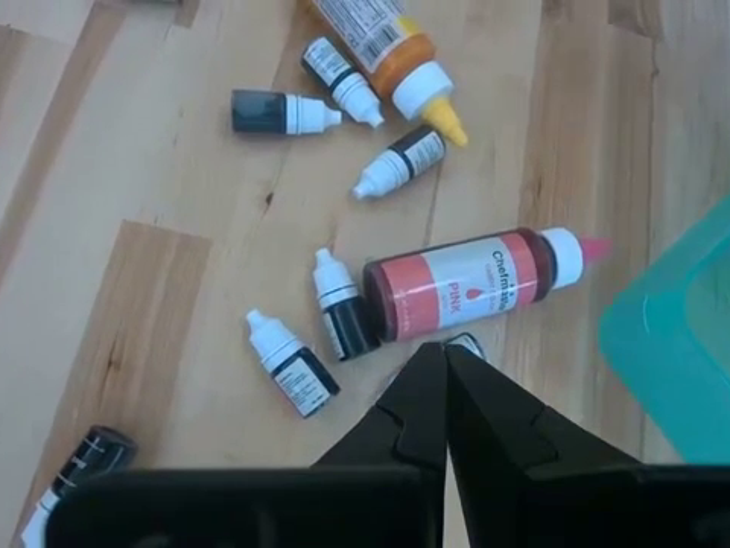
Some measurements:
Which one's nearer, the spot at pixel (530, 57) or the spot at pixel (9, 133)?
The spot at pixel (9, 133).
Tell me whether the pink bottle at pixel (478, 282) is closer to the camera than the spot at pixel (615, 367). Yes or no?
Yes.
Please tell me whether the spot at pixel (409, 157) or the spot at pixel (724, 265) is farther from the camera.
That's the spot at pixel (724, 265).
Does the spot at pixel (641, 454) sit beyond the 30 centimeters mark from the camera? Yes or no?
No.
